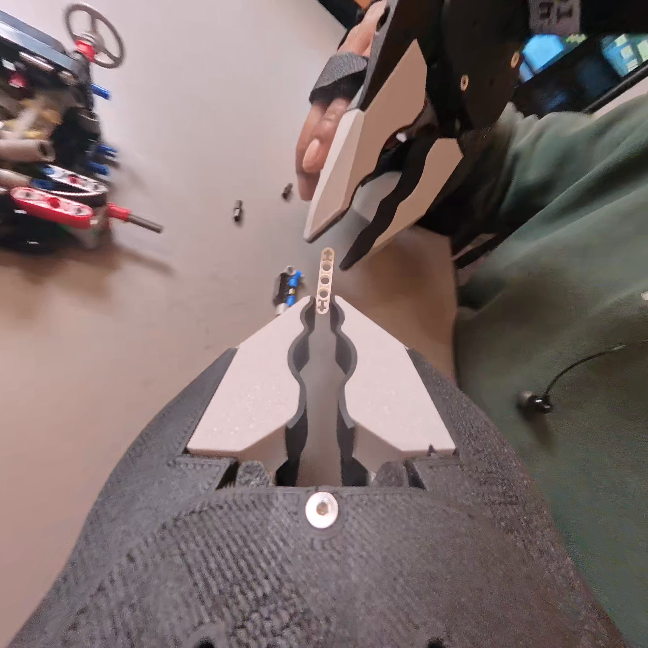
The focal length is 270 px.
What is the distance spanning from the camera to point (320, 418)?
0.560 ft

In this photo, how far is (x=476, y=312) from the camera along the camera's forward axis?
10.74 inches

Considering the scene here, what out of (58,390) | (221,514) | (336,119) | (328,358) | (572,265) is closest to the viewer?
(221,514)

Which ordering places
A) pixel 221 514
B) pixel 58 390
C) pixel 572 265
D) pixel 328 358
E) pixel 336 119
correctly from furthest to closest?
pixel 572 265 > pixel 328 358 > pixel 336 119 > pixel 58 390 > pixel 221 514

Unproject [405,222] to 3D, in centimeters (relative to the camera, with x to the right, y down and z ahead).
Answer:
(5.1, -6.3, 16.9)

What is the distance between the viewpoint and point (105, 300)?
0.133m

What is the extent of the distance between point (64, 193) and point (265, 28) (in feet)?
1.161

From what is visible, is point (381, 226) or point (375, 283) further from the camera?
point (375, 283)

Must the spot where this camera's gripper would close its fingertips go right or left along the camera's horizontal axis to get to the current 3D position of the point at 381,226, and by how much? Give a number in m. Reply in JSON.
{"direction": "right", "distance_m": 0.035}

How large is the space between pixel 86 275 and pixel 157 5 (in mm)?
270

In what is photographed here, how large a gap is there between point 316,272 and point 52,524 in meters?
0.188

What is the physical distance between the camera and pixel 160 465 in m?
0.061

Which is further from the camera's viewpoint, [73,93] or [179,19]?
[179,19]

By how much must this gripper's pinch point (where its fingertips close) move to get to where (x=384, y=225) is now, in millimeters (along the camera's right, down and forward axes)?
(37, -45, 12)

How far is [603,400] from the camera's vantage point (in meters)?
0.180

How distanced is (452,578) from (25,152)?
185 millimetres

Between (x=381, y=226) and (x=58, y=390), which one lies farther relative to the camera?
(x=381, y=226)

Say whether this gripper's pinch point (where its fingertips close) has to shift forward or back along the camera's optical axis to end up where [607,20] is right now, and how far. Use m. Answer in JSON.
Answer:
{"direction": "back", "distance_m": 0.037}

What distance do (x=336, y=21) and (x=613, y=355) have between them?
2.015ft

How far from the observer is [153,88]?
0.197 m

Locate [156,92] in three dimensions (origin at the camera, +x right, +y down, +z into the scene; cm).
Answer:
(-12.2, -16.7, 19.7)

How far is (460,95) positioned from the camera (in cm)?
14.7

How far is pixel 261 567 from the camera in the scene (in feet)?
0.142

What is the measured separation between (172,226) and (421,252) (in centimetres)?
25.5

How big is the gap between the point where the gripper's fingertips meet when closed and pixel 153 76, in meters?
0.216

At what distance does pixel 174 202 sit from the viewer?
0.568 feet

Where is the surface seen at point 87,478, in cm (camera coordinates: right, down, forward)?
(-9.3, 6.1, 10.7)
